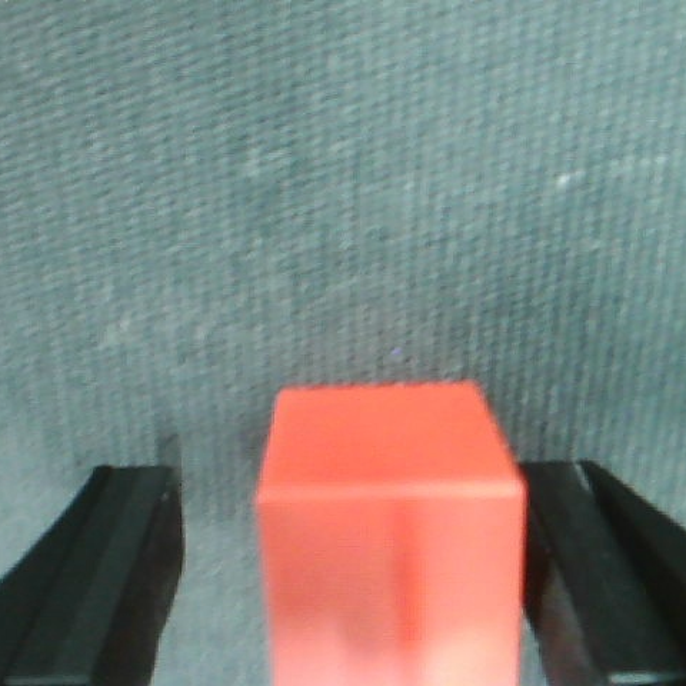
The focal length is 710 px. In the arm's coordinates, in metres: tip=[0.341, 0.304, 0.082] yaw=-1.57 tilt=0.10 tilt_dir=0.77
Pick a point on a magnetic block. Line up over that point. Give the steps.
Magnetic block: at (388, 522)
Going straight down, the gripper lands at: (338, 496)
Offset right in the picture ≈ 0.007 m
Offset up in the picture ≈ 0.011 m (as if seen from straight overhead; perspective puts the point's pixel below the landing spot)
Picture right, in the arm's axes = (cos(yaw), sin(yaw)) = (cos(-1.57), sin(-1.57)) = (0.001, -1.000)
Picture up, in the arm's axes = (-sin(yaw), cos(yaw)) = (1.000, 0.001)
Move = offset right × picture right + offset up × picture up = 0.007 × (0.001, -1.000) + 0.011 × (1.000, 0.001) = (0.011, -0.007) m
Goal = tip + move = (0.341, 0.304) + (0.011, -0.007) = (0.352, 0.297) m
Distance to move = √(0.011² + (-0.007)²) = 0.013 m
Lined up before moving (within 0.02 m)? 0.013 < 0.02, so yes
